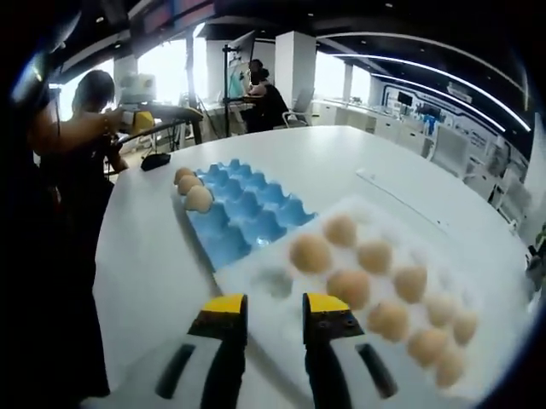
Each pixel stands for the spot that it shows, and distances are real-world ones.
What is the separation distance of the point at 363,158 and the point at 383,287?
1.508ft

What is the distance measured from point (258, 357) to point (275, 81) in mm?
4999

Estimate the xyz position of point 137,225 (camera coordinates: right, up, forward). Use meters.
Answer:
(-0.239, -0.027, 0.243)

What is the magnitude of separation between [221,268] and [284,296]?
6.5 centimetres

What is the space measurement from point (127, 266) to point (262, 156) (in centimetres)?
40.4

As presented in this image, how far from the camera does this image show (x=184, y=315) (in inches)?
5.65

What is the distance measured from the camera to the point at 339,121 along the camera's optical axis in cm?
282.7

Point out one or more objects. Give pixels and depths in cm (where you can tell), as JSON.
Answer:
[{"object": "dark mouse", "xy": [154, 159], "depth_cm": 42.3}, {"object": "white tray", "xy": [281, 285], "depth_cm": 15.0}, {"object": "blue egg tray", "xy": [242, 214]}]

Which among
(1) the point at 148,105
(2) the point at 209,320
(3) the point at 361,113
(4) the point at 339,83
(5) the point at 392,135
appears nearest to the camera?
(2) the point at 209,320

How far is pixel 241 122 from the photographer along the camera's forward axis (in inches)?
79.72

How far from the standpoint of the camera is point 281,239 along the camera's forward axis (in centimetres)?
19.2

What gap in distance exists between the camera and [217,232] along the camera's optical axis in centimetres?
20.8

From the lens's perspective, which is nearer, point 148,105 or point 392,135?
point 148,105

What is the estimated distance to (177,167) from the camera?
0.42m

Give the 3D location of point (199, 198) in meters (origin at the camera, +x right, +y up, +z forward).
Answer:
(-0.101, 0.015, 0.222)

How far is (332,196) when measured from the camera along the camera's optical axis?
0.32m

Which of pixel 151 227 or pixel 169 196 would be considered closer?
pixel 151 227

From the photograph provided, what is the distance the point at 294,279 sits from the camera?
0.16m
